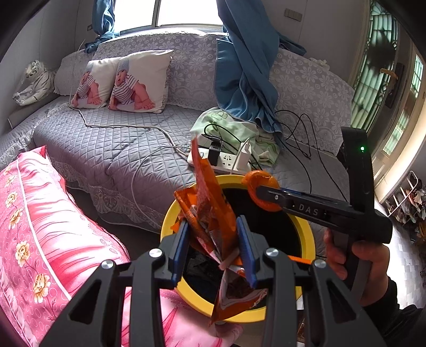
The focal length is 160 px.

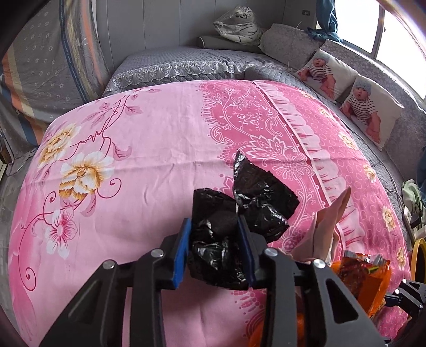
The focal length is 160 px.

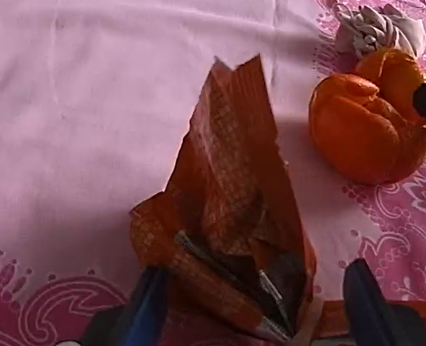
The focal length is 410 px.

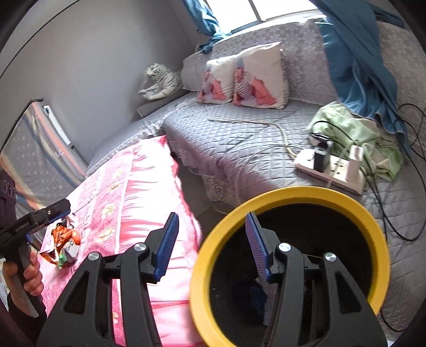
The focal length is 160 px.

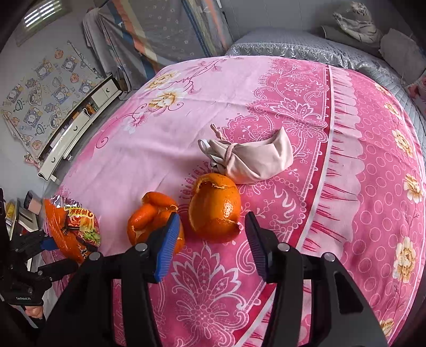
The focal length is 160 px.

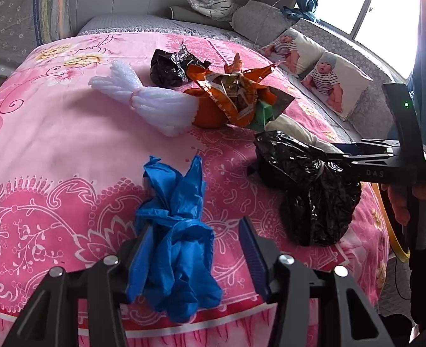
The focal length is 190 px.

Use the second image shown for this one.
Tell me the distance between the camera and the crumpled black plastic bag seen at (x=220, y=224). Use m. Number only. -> 0.104
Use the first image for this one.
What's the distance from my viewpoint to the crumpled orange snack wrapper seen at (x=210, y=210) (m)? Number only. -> 0.103
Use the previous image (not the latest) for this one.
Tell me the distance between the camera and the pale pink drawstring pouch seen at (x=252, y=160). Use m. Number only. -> 0.146
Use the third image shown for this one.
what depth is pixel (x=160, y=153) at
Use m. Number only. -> 0.184
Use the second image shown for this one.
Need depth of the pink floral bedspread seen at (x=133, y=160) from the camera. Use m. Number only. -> 0.182
